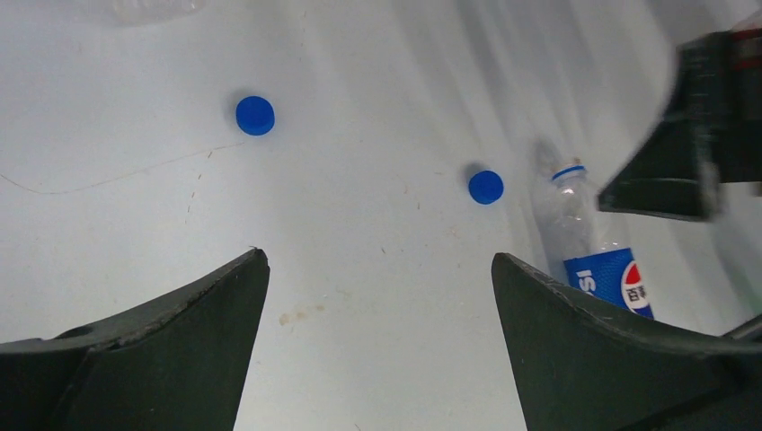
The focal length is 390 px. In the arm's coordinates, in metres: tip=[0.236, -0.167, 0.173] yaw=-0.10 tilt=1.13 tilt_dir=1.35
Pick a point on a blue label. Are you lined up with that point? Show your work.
Blue label: at (604, 274)
Spot straight below the gripper: (328, 285)
Offset right in the image ≈ 0.221 m
Offset up in the image ≈ 0.008 m
Image right, in the arm's axes = (cos(yaw), sin(yaw)) = (cos(-0.10), sin(-0.10)) = (0.995, -0.100)
Image up, in the arm's axes = (-sin(yaw), cos(yaw)) = (0.100, 0.995)
Move = offset right × image right + offset up × image up = 0.221 × (0.995, -0.100) + 0.008 × (0.100, 0.995) = (0.221, -0.014) m
Target = tip + move = (0.236, -0.167) + (0.221, -0.014) = (0.457, -0.181) m
Length of the move = √(0.221² + (-0.014)²) = 0.221 m
Lined up (within 0.02 m)? 0.221 ≥ 0.02, so no
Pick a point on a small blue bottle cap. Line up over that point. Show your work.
Small blue bottle cap: at (255, 114)
Spot straight below the gripper: (328, 285)
Offset right in the image ≈ -0.065 m
Offset up in the image ≈ 0.134 m
Image right, in the arm's axes = (cos(yaw), sin(yaw)) = (cos(-0.10), sin(-0.10)) = (0.995, -0.100)
Image up, in the arm's axes = (-sin(yaw), cos(yaw)) = (0.100, 0.995)
Move = offset right × image right + offset up × image up = -0.065 × (0.995, -0.100) + 0.134 × (0.100, 0.995) = (-0.051, 0.140) m
Target = tip + move = (0.236, -0.167) + (-0.051, 0.140) = (0.185, -0.027) m
Length of the move = √((-0.051)² + 0.140²) = 0.149 m
Already lined up (within 0.02 m)? 0.149 ≥ 0.02, so no
